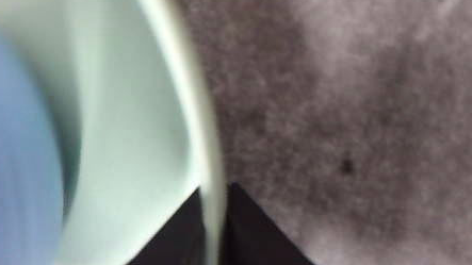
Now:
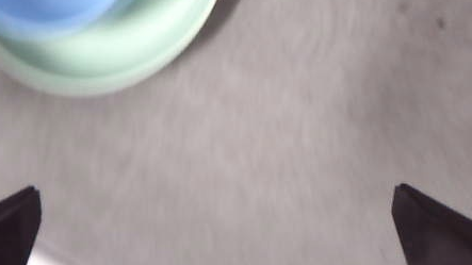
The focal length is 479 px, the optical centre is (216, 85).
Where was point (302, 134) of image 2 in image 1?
out of view
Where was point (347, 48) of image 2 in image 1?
hidden
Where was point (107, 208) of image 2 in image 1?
out of view
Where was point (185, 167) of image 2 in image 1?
out of view
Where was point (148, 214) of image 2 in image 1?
out of view
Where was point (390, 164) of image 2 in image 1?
out of view
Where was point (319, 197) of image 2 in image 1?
out of view
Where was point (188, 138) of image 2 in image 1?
out of view
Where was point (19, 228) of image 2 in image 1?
on the gripper
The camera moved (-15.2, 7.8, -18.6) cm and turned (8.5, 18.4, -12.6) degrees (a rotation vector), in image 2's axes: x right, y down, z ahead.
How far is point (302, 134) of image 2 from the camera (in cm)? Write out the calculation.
In image 1: out of view, so can't triangulate
Depth ≈ 31.0 cm
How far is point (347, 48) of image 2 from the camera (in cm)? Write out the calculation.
In image 1: hidden, so can't triangulate
Depth ≈ 30.9 cm
